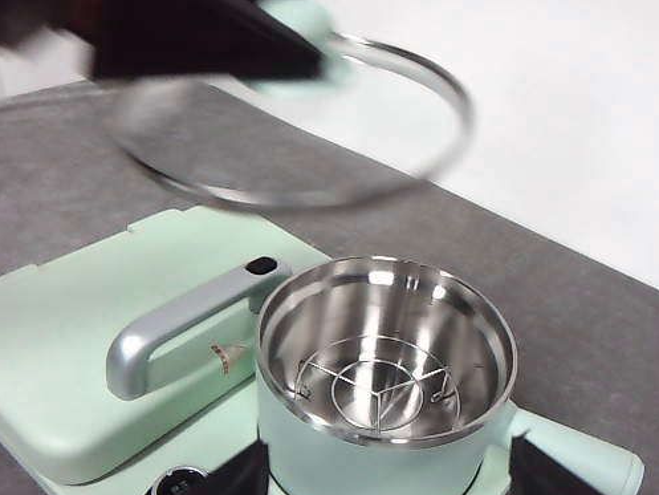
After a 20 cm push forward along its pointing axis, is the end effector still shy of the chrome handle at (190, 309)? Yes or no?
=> yes
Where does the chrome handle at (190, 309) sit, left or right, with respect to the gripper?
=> left
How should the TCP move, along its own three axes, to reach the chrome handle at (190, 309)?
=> 12.3 cm left, then 5.9 cm down, then 24.2 cm forward
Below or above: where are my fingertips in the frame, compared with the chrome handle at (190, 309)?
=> below
